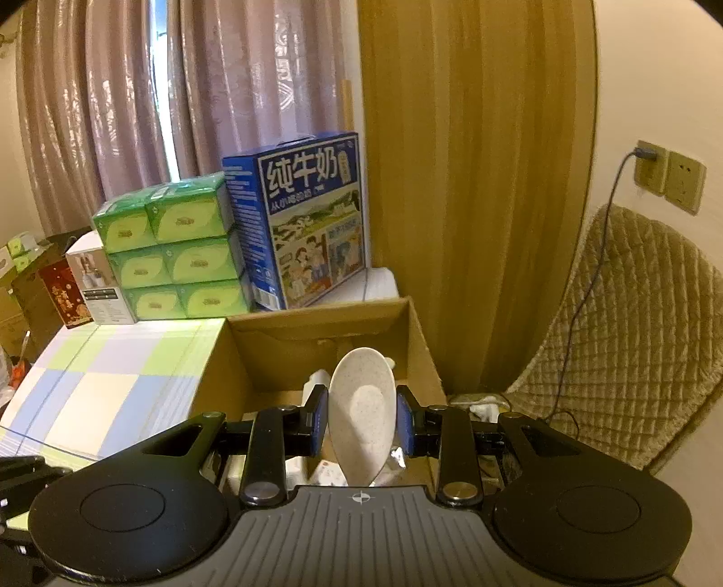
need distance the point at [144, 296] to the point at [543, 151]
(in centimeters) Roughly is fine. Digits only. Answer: 85
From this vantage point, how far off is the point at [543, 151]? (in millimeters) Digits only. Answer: 562
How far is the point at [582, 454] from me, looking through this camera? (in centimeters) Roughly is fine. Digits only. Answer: 6
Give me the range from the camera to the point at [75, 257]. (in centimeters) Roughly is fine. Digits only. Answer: 49
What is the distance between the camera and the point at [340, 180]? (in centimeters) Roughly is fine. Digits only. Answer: 56
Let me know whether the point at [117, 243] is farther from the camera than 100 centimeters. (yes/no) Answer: No.
